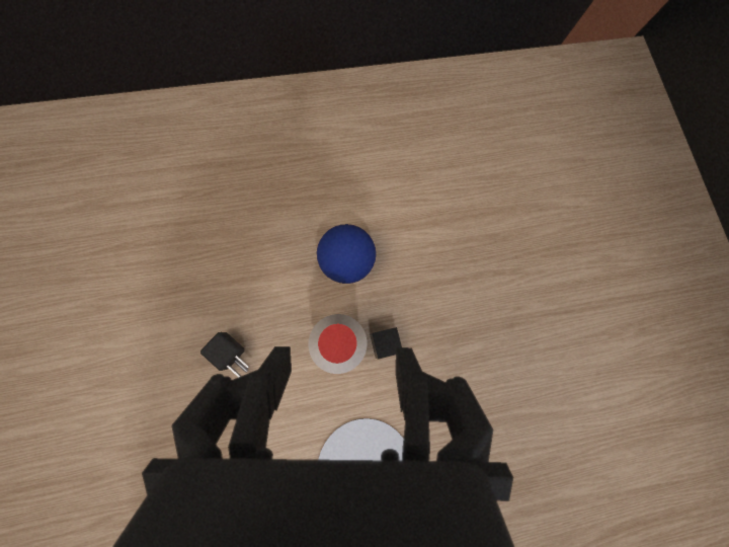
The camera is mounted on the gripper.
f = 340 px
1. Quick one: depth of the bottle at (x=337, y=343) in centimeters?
26.0 cm.
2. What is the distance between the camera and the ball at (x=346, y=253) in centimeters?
34.6 cm.
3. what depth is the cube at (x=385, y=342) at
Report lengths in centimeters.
36.7 cm.
